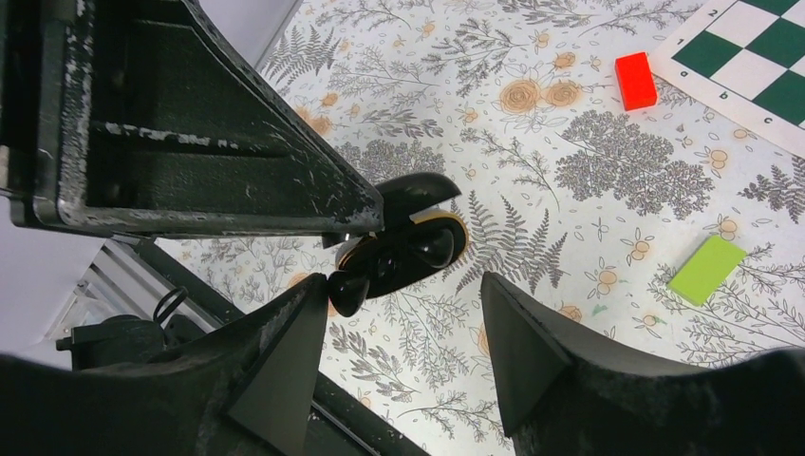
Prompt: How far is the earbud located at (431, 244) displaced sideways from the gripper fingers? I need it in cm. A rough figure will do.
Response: 1 cm right.

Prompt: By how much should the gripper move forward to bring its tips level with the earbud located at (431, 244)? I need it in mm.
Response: Approx. 13 mm.

